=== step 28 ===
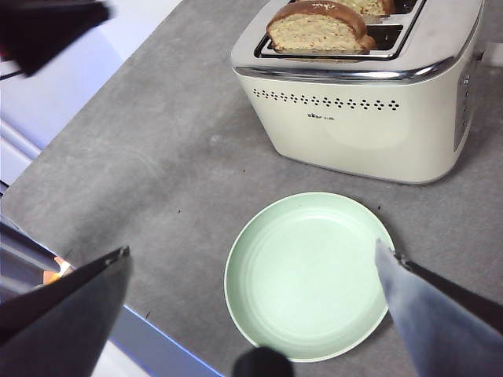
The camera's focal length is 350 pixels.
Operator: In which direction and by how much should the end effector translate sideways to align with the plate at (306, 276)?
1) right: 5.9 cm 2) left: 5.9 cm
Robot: 1
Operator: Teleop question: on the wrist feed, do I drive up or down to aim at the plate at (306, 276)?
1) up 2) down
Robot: 2
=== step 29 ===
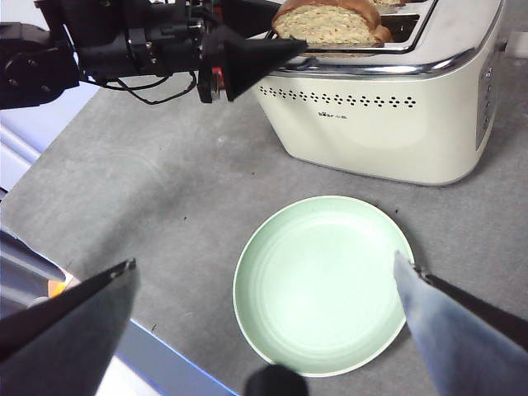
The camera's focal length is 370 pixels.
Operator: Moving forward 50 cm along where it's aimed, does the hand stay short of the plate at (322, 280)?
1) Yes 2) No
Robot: 2
